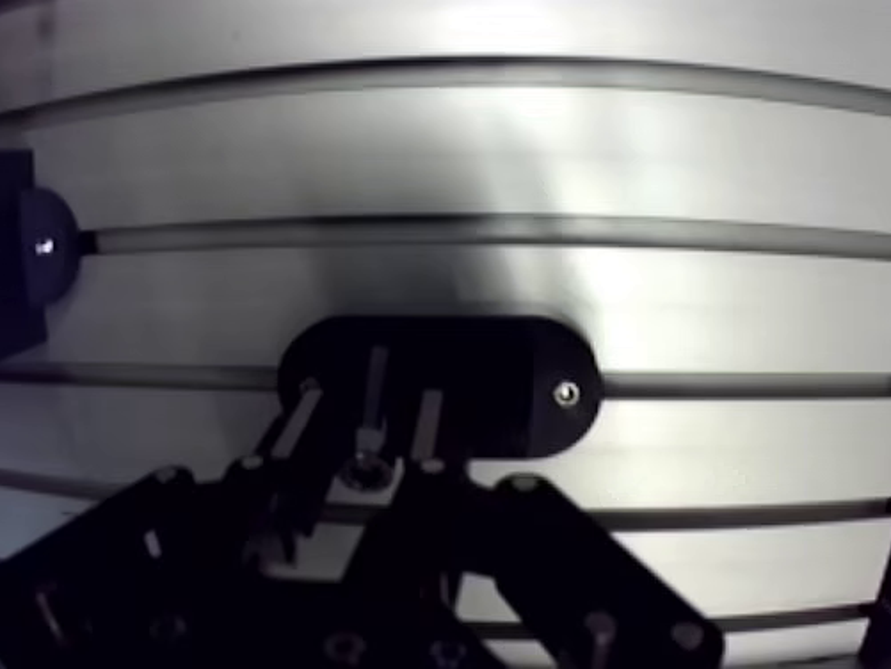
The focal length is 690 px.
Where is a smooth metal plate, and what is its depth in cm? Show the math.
Location: (386, 152)
Endpoints: (488, 215), (489, 88)
Span in pixels = √((489 - 488)² + (215 - 88)²) = 127 px
True span ≈ 4.0 cm
Depth = focal length × true span / span in pixels = 690 × 4.0 / 127 = 21.7 cm
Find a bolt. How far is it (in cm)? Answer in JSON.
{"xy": [564, 390], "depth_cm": 20.7}
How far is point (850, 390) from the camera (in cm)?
22.4
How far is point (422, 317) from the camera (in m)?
0.210
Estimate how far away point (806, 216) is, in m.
0.203
